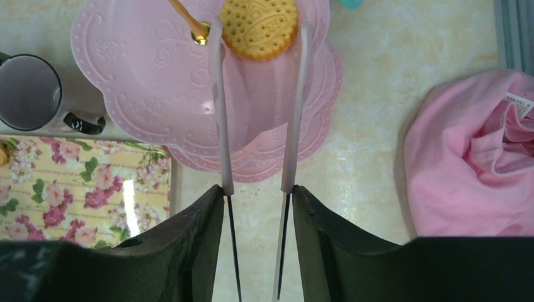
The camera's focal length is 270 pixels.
Would the gripper's fingertips be past the round tan biscuit @ (260,21) after a 0.13 m push forward?

yes

Seen from the wrist camera, is moving the round tan biscuit @ (260,21) toward the flower-patterned tray @ (85,188) a move to the right or to the left?

left

Using the round tan biscuit @ (260,21) as the origin, is the flower-patterned tray @ (85,188) up or down along the image's vertical axis?

down

Does the flower-patterned tray @ (85,188) lie closer to the camera than the round tan biscuit @ (260,21), or farther from it?

farther

